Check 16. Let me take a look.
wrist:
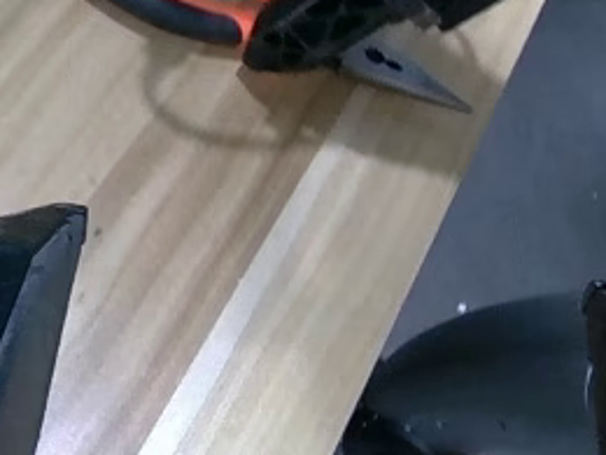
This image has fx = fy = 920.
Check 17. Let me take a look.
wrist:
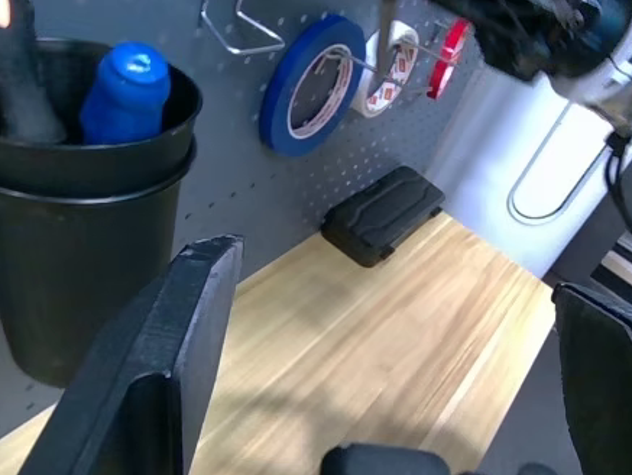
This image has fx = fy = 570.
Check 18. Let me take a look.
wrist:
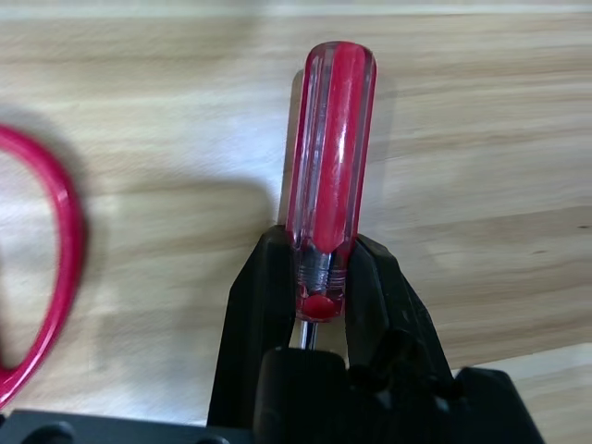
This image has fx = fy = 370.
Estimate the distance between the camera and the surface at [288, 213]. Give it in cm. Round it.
About 11 cm from the camera.

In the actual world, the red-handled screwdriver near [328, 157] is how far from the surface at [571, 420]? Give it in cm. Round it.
My estimate is 12 cm.

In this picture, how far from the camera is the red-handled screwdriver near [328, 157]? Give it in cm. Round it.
Roughly 10 cm.

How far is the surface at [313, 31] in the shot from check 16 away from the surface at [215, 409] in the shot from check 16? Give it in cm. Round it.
About 13 cm apart.

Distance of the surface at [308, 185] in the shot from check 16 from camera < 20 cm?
no

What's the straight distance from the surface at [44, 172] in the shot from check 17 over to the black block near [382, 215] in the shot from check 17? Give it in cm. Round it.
Estimated: 55 cm.

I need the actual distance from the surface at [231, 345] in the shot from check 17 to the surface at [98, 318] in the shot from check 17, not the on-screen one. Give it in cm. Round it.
Straight line: 34 cm.

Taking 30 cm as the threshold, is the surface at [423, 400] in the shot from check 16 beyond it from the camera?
yes

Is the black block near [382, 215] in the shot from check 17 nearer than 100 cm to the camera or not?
yes

